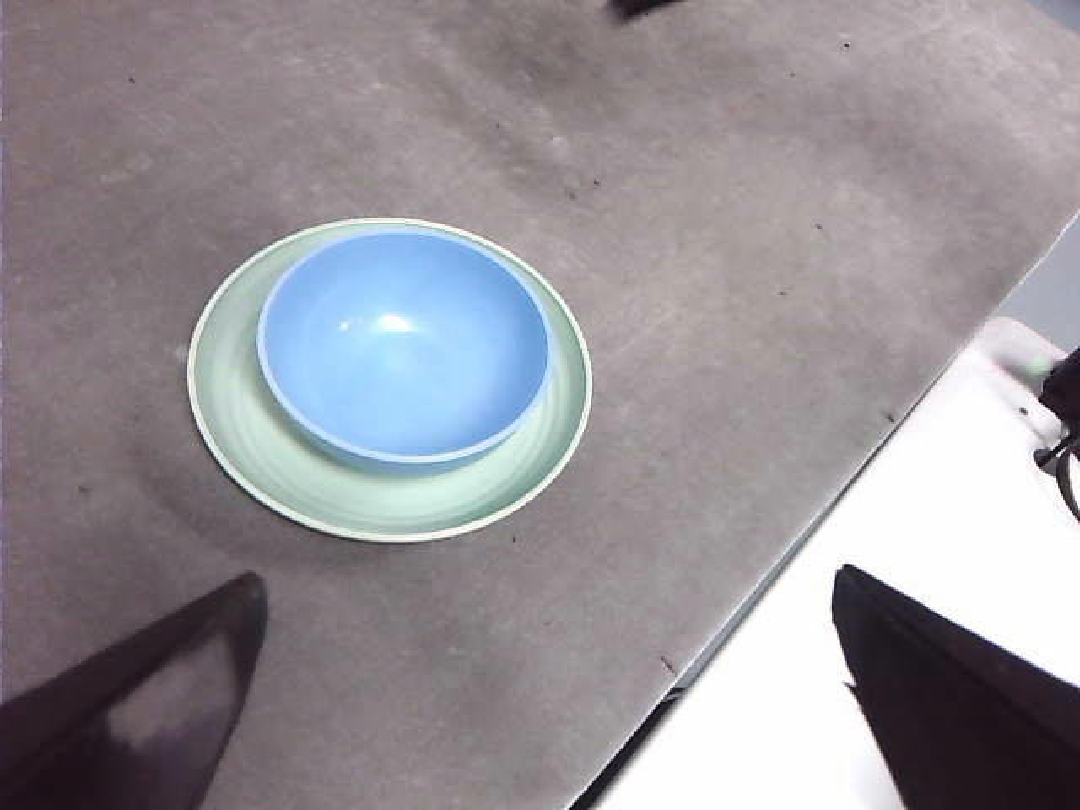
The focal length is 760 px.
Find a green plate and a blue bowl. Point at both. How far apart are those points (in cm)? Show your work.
Green plate: at (383, 507), depth: about 36.6 cm
Blue bowl: at (407, 341), depth: about 42.5 cm
Difference across the image: about 8.4 cm
Depth difference = 42.5 - 36.6 = 5.9 cm
Total distance = sqrt(difference across the image^2 + depth difference^2) = sqrt(8.4^2 + 5.9^2) = 10.3 cm
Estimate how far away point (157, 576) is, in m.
0.339
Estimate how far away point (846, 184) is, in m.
0.601
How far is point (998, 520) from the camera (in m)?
0.444
